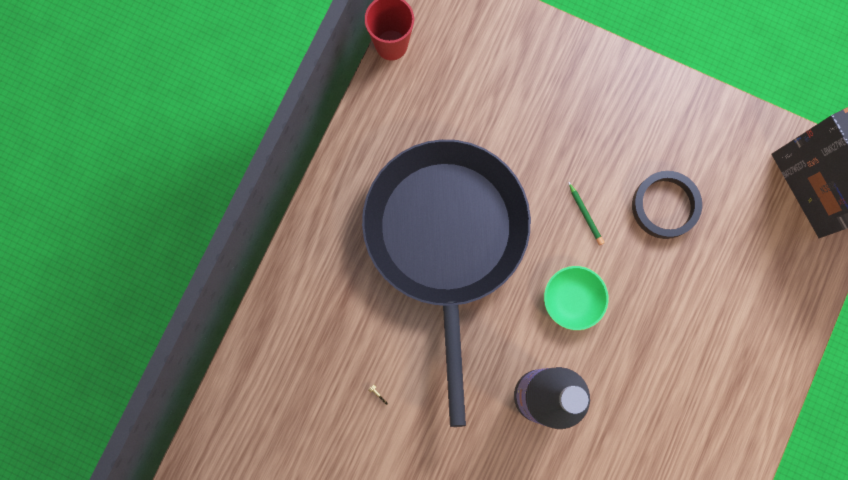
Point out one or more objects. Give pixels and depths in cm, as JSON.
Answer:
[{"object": "bowl", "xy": [576, 297], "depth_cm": 137.4}, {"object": "pan", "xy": [447, 234], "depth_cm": 138.6}]

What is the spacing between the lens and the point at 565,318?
1.364m

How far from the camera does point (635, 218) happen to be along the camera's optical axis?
1.391m

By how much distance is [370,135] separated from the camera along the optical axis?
1411 mm

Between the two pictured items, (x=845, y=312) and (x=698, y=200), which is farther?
(x=845, y=312)

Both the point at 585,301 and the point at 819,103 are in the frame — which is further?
the point at 819,103

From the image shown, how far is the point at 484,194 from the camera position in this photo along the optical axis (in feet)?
4.577

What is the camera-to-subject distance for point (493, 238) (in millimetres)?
1386

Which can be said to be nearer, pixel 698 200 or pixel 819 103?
pixel 698 200

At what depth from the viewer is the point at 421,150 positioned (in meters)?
1.372

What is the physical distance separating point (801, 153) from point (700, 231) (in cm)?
17.6

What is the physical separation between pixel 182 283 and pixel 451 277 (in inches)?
38.63

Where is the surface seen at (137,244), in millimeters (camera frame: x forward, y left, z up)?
(2172, 656, -10)

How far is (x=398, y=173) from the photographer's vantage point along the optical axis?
1.383m

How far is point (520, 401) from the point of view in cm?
127.3

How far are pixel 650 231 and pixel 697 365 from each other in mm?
204

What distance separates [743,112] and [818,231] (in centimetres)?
20.6

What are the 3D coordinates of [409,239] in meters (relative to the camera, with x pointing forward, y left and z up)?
(1.385, 0.021, 0.001)
